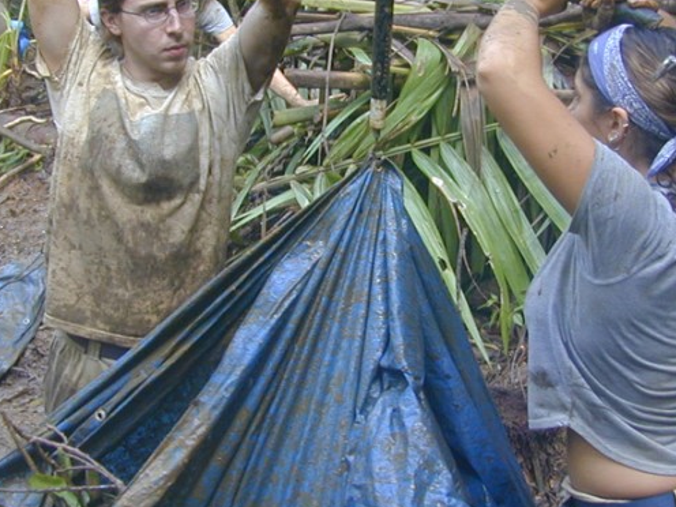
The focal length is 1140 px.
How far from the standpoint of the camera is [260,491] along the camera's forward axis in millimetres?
2016

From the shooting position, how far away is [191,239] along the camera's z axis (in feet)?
8.58

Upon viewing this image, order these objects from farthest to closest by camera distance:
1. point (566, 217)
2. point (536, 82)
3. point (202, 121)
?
point (566, 217)
point (202, 121)
point (536, 82)

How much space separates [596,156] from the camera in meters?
1.78

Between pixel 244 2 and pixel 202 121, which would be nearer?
pixel 202 121

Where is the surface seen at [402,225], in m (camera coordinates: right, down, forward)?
(0.13, -0.06, 2.25)

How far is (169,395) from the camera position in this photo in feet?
7.26

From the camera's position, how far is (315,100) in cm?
449

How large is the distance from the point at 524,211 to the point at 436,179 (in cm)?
39

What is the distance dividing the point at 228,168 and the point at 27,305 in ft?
7.56

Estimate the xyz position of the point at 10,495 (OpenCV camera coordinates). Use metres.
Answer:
(-0.63, 0.47, 2.22)

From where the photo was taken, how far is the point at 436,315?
2.26 m

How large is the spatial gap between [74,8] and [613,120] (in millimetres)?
1286

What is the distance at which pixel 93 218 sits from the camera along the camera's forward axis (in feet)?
8.55

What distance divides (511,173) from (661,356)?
89.7 inches

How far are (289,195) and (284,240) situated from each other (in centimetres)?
195

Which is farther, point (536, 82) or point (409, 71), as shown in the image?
point (409, 71)

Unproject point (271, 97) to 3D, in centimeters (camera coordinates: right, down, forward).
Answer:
(-26, -62, 454)

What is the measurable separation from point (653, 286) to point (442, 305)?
0.51 meters

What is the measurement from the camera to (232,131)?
2.63 meters

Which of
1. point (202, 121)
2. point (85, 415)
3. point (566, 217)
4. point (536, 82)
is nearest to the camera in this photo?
point (536, 82)

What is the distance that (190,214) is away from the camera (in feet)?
8.49

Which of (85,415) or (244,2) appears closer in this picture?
(85,415)
